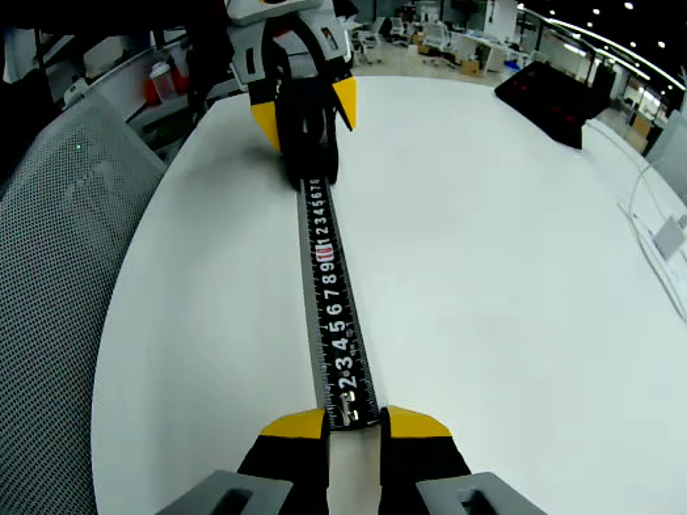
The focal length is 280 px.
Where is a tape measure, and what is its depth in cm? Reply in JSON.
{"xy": [340, 354], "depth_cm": 13.5}
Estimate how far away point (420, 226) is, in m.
0.204
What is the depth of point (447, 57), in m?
2.909
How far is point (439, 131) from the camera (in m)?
0.299
